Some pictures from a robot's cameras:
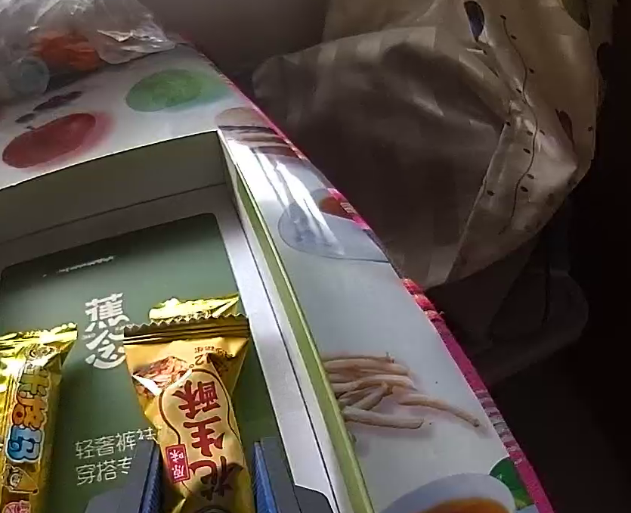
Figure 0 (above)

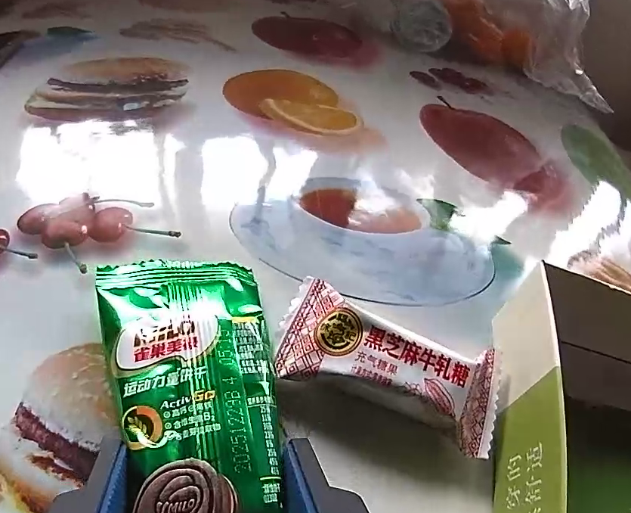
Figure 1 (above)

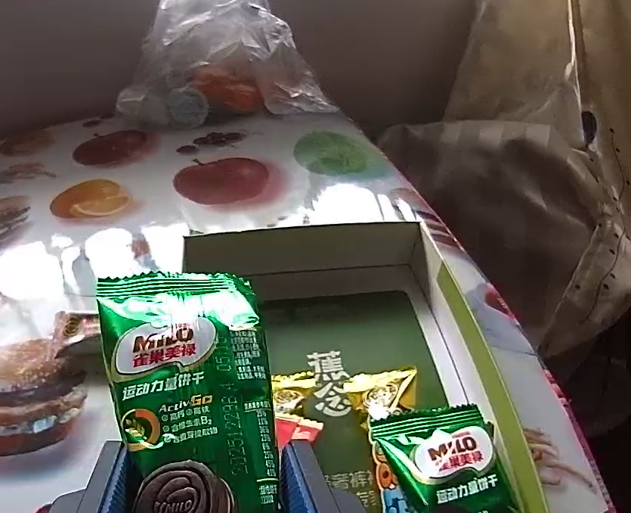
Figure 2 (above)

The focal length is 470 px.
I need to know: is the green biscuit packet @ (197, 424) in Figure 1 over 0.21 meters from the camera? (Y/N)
N
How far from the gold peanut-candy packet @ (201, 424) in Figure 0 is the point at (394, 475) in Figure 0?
about 0.072 meters
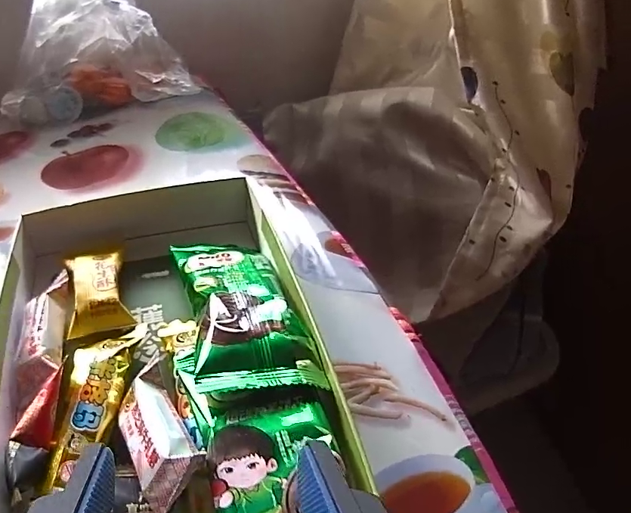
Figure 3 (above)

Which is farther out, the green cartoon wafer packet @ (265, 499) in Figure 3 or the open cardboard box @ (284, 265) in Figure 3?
the open cardboard box
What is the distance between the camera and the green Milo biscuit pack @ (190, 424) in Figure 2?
about 0.109 meters
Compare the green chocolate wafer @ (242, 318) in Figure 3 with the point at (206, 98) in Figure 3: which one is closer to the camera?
the green chocolate wafer @ (242, 318) in Figure 3
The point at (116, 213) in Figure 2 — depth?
about 0.351 meters
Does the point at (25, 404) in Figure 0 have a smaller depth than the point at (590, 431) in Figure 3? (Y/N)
Y
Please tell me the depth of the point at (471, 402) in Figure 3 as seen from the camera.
about 0.639 meters
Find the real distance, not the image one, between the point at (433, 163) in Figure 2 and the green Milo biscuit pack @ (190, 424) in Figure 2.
about 0.570 meters
